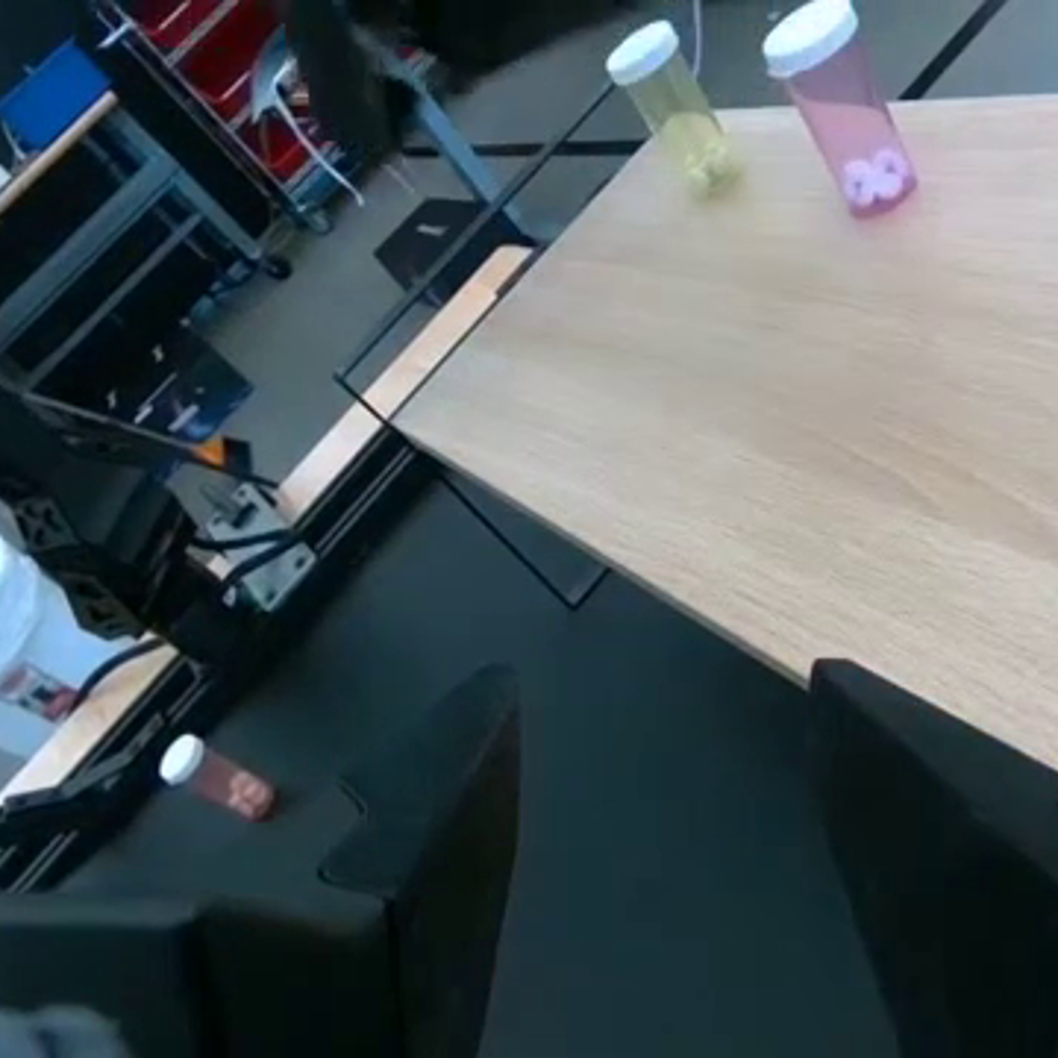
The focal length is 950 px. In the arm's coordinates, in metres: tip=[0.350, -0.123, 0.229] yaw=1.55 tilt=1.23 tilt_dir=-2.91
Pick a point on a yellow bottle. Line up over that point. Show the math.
Yellow bottle: at (662, 95)
Going straight down, the gripper lands at: (944, 958)
Gap right in the picture ≈ -0.004 m
Gap up in the picture ≈ 0.295 m
Picture right, in the arm's axes = (cos(yaw), sin(yaw)) = (cos(1.55), sin(1.55)) = (0.021, 1.000)
Picture up, in the arm's axes = (-sin(yaw), cos(yaw)) = (-1.000, 0.021)
Move = gap right × picture right + gap up × picture up = -0.004 × (0.021, 1.000) + 0.295 × (-1.000, 0.021) = (-0.295, 0.002) m
Goal = tip + move = (0.350, -0.123) + (-0.295, 0.002) = (0.055, -0.121) m
Length of the move = √((-0.295)² + 0.002²) = 0.295 m
Lined up before moving (within 0.02 m)? 0.295 ≥ 0.02, so no
